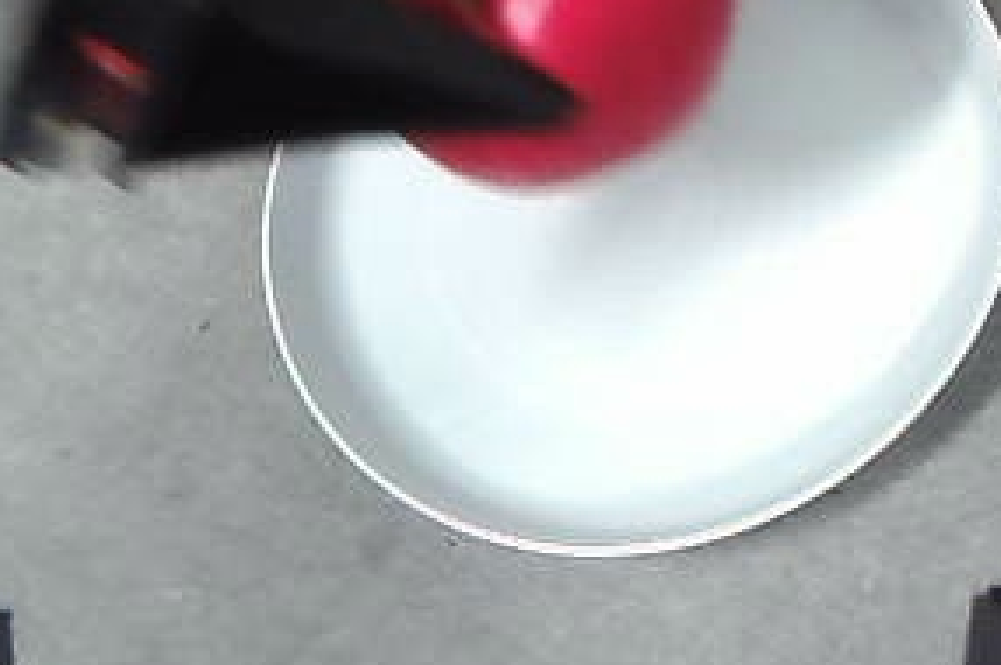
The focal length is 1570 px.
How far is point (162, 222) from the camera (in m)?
0.440
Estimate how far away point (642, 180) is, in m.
0.392
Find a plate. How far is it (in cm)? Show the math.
Position in the image: (638, 358)
Edges: (358, 464), (981, 11)
Apparent size = √((981 − 358)² + (464 − 11)²) = 770 px
Actual size ≈ 18.0 cm
Distance = focal length × actual size ÷ apparent size = 1570 × 18.0 ÷ 770 = 36.7 cm
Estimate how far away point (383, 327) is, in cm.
39.9
